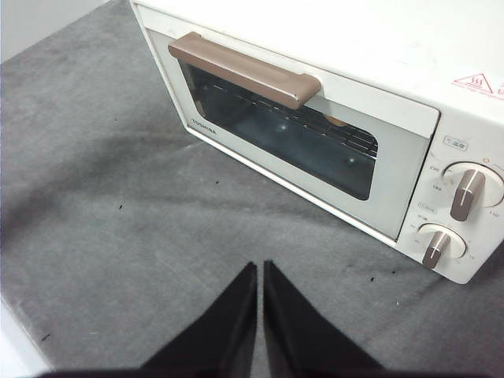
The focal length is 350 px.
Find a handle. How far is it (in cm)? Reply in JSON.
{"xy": [245, 70], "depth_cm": 26.8}
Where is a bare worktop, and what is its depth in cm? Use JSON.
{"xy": [119, 198], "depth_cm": 46.2}
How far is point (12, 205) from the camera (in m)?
0.48
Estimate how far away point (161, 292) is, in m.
0.38
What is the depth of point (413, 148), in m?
0.24
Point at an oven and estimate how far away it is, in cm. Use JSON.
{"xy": [331, 94], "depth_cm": 25.3}
